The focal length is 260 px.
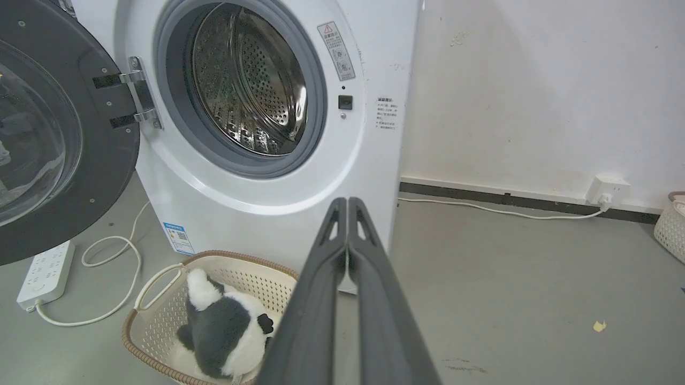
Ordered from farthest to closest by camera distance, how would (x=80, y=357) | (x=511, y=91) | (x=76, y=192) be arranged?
1. (x=511, y=91)
2. (x=80, y=357)
3. (x=76, y=192)

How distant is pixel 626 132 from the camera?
2.490ft

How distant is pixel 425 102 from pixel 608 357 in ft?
2.60

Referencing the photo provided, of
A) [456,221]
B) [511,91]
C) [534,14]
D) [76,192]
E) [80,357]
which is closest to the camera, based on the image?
[76,192]

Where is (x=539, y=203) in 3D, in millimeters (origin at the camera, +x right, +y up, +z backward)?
(717, -51, -938)

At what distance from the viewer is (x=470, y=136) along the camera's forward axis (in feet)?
2.92

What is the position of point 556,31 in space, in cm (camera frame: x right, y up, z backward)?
(57.9, 42.7, -68.2)

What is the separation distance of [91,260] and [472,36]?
132.0 cm

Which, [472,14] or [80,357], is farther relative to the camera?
[472,14]

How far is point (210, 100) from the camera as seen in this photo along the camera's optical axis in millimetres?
607

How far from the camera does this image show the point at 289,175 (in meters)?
0.52

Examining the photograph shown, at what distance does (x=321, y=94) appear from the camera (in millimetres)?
421

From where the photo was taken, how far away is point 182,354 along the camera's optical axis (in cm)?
53.7

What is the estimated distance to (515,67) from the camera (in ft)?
2.47

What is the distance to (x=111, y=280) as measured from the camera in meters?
0.71

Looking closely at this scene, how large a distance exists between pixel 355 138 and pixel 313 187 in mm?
135

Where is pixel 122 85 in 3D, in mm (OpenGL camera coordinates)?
(-403, 191, -469)

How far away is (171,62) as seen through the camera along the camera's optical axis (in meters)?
0.48

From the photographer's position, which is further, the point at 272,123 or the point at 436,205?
the point at 436,205

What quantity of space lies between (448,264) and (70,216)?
88.4 centimetres

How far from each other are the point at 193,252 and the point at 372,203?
0.56m

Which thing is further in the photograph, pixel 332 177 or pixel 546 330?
pixel 546 330

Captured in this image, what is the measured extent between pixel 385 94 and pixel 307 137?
0.16 m
